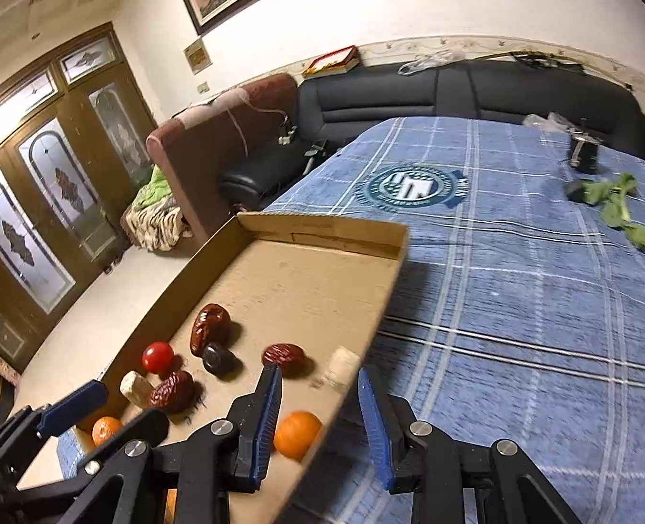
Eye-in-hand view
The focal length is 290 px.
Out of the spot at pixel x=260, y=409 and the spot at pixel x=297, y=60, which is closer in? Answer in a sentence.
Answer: The closer one is the spot at pixel x=260, y=409.
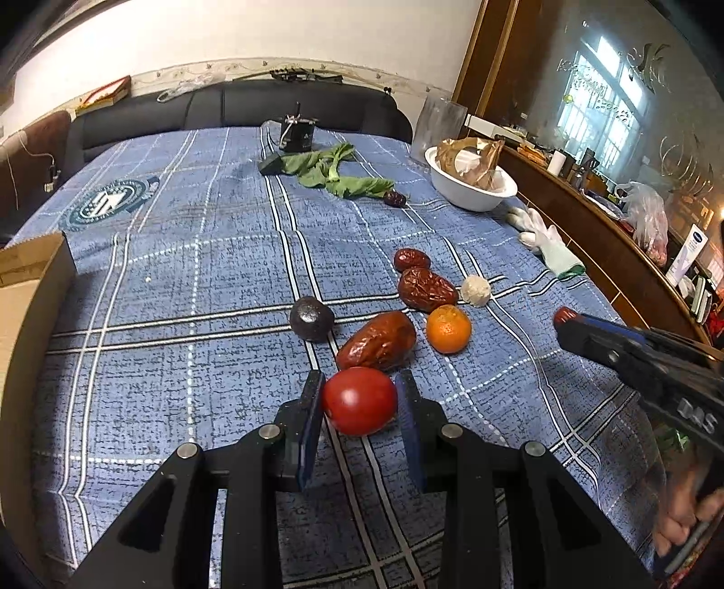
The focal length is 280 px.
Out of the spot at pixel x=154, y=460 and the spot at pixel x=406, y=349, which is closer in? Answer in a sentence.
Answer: The closer one is the spot at pixel x=154, y=460.
